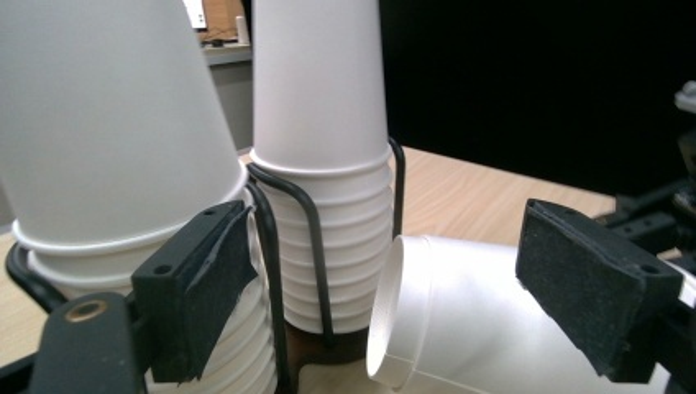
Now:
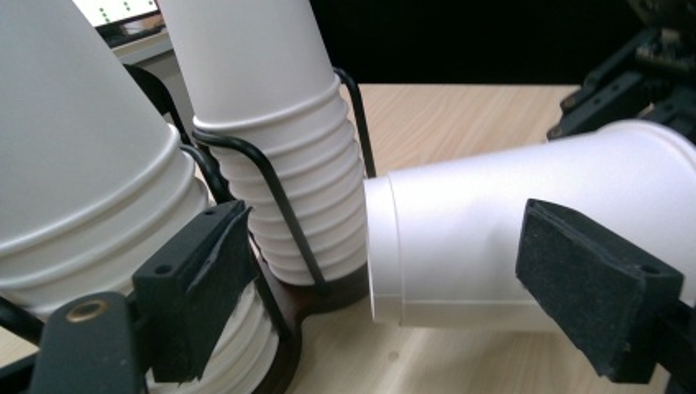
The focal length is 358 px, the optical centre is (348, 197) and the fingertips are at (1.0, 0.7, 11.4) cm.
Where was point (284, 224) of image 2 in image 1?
[313, 270]
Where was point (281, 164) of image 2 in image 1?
[325, 215]
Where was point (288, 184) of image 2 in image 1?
[326, 235]
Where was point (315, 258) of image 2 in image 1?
[331, 309]
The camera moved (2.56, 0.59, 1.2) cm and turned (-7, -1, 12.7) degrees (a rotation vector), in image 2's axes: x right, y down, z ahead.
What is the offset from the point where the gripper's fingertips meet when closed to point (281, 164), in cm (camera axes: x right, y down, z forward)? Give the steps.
Match in image 1: (325, 215)
Lens distortion: small
With the camera's turn undone = (325, 215) rotated by (7, 1, -12.7) degrees = (331, 175)
Parallax in x = 331 - 281 = 50 px
Pixels from centre = 331 - 348 = -17 px
Depth = (focal length * move right - pixels from centre * move ahead) / parallax = (358 * 2.56 - (-17) * 1.2) / 50 = (916.48 - (-20.4)) / 50 = 936.88 / 50 = 18.7 cm
Right of the camera = (x - centre x) * depth / focal length = (281 - 348) * 18.7 / 358 = -3.5 cm
Down from the camera = (y - centre y) * depth / focal length = (164 - 197) * 18.7 / 358 = -1.7 cm
From the fingertips = (right, down, depth) - fingertips = (-3.5, -1.7, 18.7) - (1.0, 0.7, 11.4) = (-4.5, -2.4, 7.3) cm
Between the fingers? no
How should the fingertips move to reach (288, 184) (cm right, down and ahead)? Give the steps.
Match in image 1: (326, 235)
Lens distortion: small
With the camera's turn undone = (326, 235) rotated by (7, 1, -12.7) degrees = (336, 195)
Parallax in x = 336 - 288 = 48 px
Pixels from centre = 336 - 348 = -12 px
Depth = (focal length * move right - pixels from centre * move ahead) / parallax = (358 * 2.56 - (-12) * 1.2) / 48 = (916.48 - (-14.4)) / 48 = 930.88 / 48 = 19.4 cm
Right of the camera = (x - centre x) * depth / focal length = (288 - 348) * 19.4 / 358 = -3.3 cm
Down from the camera = (y - centre y) * depth / focal length = (184 - 197) * 19.4 / 358 = -0.7 cm
From the fingertips = (right, down, depth) - fingertips = (-3.3, -0.7, 19.4) - (1.0, 0.7, 11.4) = (-4.3, -1.4, 8.0) cm
Between the fingers? no
